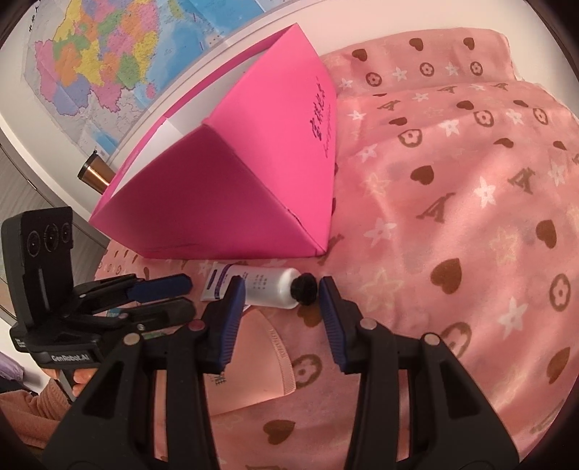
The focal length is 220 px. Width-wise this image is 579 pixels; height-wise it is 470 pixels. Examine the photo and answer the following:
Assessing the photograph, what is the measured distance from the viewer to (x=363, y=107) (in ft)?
0.698

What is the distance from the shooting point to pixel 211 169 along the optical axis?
3.45 inches

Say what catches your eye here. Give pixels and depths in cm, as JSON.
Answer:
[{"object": "pink box", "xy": [261, 173], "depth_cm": 8.9}, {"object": "pink blanket", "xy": [452, 224], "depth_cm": 9.8}, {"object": "white tube", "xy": [269, 287], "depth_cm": 12.2}]

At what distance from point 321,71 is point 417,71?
13.0cm

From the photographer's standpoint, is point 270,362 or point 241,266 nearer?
point 270,362

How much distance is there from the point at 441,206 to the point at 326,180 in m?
0.082

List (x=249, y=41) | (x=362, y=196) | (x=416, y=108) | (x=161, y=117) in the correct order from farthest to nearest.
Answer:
(x=161, y=117), (x=249, y=41), (x=416, y=108), (x=362, y=196)

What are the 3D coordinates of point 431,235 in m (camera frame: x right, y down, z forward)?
(0.083, 0.005, 0.103)

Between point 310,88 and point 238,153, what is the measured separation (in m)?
0.123

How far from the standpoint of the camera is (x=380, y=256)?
113 mm

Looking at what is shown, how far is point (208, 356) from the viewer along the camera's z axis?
6.4 cm

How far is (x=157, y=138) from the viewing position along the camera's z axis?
330mm

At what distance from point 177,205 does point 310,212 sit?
7.7 centimetres

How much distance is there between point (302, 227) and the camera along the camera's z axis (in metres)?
0.117

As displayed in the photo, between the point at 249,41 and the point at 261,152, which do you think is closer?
the point at 261,152

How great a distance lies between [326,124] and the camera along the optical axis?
176 mm

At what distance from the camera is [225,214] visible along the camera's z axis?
0.391ft

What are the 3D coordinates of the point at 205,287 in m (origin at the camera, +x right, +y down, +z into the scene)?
(-0.065, 0.052, 0.179)
